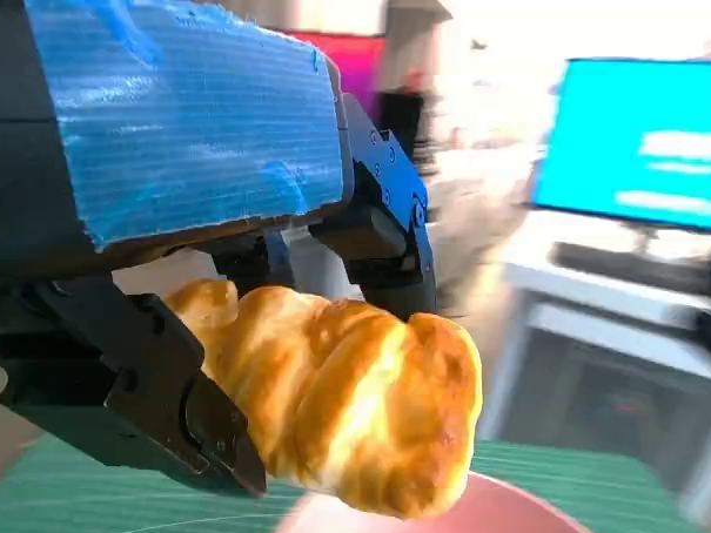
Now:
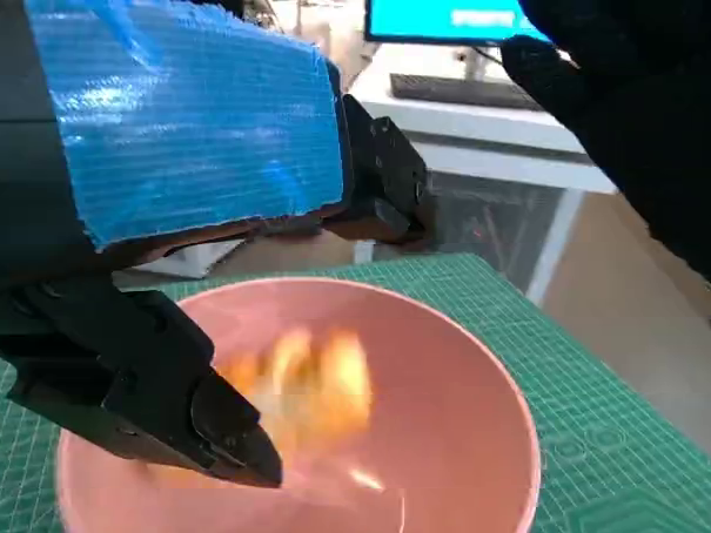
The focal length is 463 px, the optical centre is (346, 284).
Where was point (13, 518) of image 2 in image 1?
out of view
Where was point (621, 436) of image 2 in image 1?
out of view
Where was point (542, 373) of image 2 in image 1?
out of view
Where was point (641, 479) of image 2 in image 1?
out of view
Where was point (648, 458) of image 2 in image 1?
out of view
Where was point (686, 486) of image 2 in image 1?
out of view
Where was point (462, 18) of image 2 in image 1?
[636, 200]
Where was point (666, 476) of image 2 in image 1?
out of view
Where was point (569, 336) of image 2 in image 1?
out of view
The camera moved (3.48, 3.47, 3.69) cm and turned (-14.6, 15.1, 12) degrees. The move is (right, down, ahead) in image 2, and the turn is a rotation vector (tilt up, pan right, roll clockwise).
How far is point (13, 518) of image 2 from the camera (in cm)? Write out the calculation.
Same point in image 1: out of view, so can't triangulate
Estimated depth ≈ 23.6 cm
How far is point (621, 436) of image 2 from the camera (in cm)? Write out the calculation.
Same point in image 1: out of view, so can't triangulate
Estimated depth ≈ 31.6 cm
